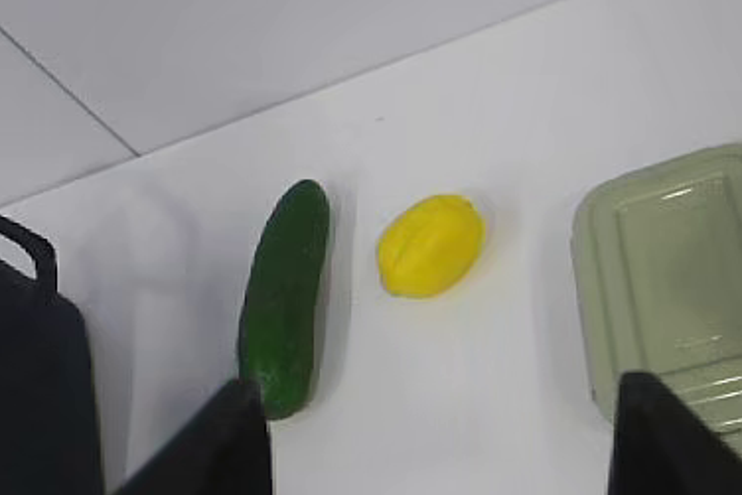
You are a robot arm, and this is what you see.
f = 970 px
What is the depth gap between the gripper fingertips and the cucumber, along the approach direction only? Roughly is fine. Answer: Approximately 39 cm.
What's the left-right separation from the fingertips to the cucumber? Roughly is fine. Answer: Looks like 8 cm to the left.
